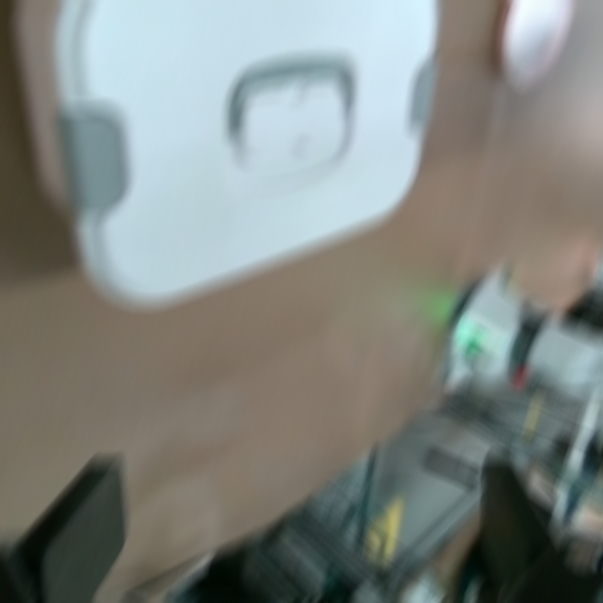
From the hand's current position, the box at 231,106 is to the left.
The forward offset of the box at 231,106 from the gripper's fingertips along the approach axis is 25.8 centimeters.
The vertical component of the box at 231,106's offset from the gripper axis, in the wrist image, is 13.0 centimeters up.
